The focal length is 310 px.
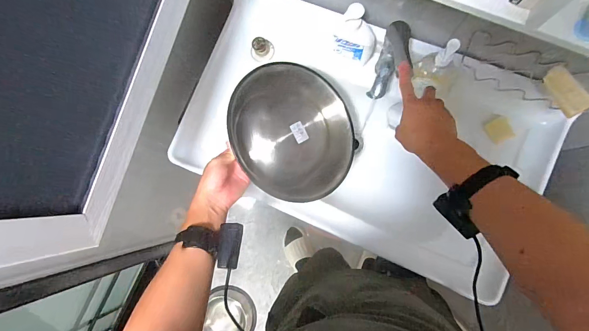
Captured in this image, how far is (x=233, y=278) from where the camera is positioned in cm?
143.2

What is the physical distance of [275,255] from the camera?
4.727 ft

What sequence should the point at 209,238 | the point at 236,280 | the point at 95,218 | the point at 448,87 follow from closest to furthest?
the point at 95,218, the point at 209,238, the point at 448,87, the point at 236,280

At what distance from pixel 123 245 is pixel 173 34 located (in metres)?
0.69

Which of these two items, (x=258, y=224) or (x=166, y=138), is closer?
(x=166, y=138)

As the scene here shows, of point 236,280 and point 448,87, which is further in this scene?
point 236,280

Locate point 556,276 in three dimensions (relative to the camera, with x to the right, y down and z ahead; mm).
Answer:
(247, 104, 294)

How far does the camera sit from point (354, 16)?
599mm

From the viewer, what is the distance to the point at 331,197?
0.90 meters

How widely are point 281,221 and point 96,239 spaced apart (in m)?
1.07

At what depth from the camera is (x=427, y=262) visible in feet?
2.38

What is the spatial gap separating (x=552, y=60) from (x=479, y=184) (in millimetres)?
384

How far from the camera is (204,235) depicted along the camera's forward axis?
489mm

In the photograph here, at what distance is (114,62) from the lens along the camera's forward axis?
0.38 m

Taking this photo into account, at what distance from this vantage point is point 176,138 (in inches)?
29.81

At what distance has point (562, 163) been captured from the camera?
85.5cm

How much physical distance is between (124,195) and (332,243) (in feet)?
2.89

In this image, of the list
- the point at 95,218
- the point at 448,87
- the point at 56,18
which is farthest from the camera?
the point at 448,87

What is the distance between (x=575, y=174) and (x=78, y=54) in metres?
1.11

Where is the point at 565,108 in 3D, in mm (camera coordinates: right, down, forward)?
(480, -102, 554)

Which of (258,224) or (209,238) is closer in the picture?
(209,238)

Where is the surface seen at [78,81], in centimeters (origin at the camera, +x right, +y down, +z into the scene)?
(-23.9, -9.2, 34.5)

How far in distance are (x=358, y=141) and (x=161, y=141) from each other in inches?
21.92
